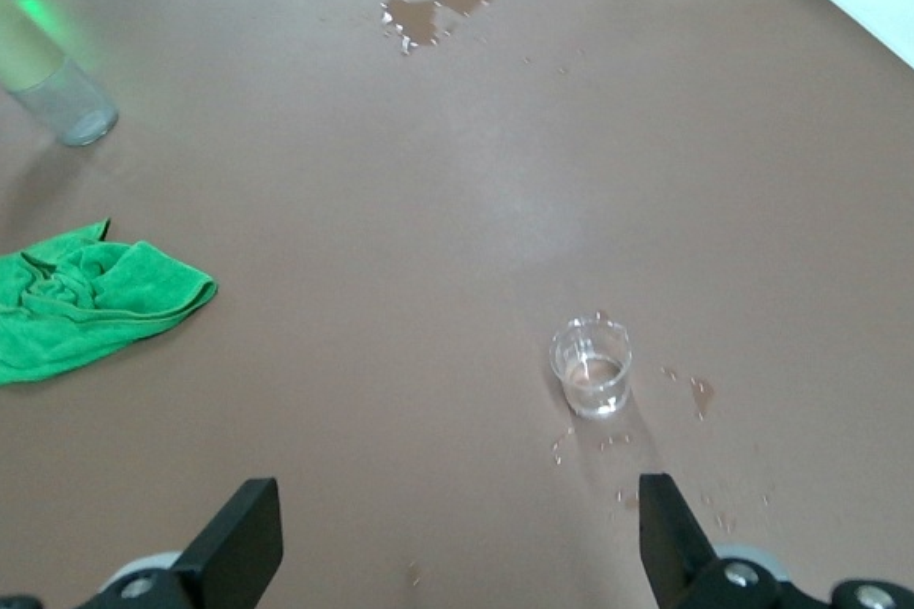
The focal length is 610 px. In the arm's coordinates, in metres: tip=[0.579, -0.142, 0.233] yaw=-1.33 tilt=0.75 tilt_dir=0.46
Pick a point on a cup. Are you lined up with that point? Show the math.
Cup: pixel (591, 352)
Spot straight below the gripper: (564, 593)
Gap right in the picture ≈ 0.030 m
Gap up in the picture ≈ 0.152 m
Picture right, in the arm's axes = (cos(yaw), sin(yaw)) = (cos(-1.33), sin(-1.33)) = (0.238, -0.971)
Picture up, in the arm's axes = (-sin(yaw), cos(yaw)) = (0.971, 0.238)
Move = gap right * picture right + gap up * picture up = 0.030 * (0.238, -0.971) + 0.152 * (0.971, 0.238) = (0.155, 0.007) m
Goal = tip + move = (0.579, -0.142) + (0.155, 0.007) = (0.734, -0.135) m
Length of the move = sqrt(0.155^2 + 0.007^2) = 0.155 m
Lined up (within 0.02 m)? 0.155 >= 0.02, so no
